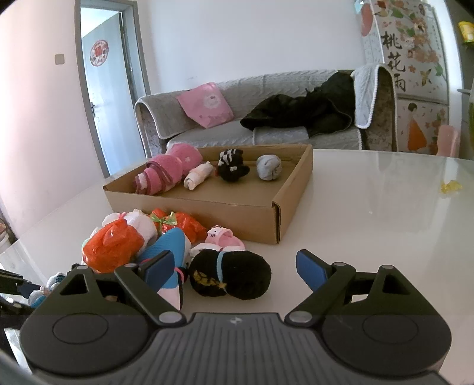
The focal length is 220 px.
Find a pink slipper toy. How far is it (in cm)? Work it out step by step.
Position in the image: (219, 235)
Edge pixels: (207, 233), (243, 243)
Size in pixels = √((243 − 207)² + (243 − 233)²) = 37 px
True size ≈ 3.8 cm
Distance = focal length × true size ÷ size in pixels = 220 × 3.8 ÷ 37 = 22.6 cm
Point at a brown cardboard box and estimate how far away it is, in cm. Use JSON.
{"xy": [257, 209], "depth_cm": 20.9}
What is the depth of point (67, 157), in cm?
120.3
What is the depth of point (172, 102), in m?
1.441
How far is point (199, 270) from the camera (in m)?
0.140
